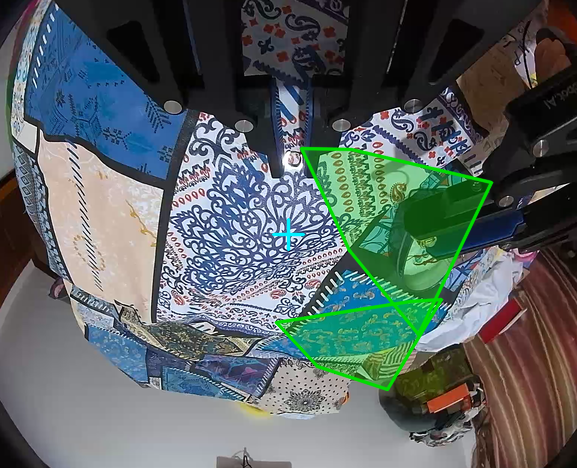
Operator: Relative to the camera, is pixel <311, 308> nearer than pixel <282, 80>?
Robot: No
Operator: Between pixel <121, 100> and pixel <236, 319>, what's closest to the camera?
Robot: Between pixel <121, 100> and pixel <236, 319>, the one closer to the camera is pixel <121, 100>.
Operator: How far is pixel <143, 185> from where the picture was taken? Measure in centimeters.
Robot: Measured from the camera, pixel <143, 185> is 12 centimetres away.
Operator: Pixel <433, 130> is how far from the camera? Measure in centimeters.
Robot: From the lens, pixel <433, 130> is about 10 centimetres away.
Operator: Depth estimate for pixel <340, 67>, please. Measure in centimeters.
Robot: As far as I can tell, pixel <340, 67> is 8 centimetres from the camera.
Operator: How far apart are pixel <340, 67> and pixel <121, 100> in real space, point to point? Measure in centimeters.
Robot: The Euclidean distance from pixel <340, 67> to pixel <121, 100> measures 12 centimetres.
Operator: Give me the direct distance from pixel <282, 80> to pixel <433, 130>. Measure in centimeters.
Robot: As the crow flies, pixel <282, 80> to pixel <433, 130> is 8 centimetres.
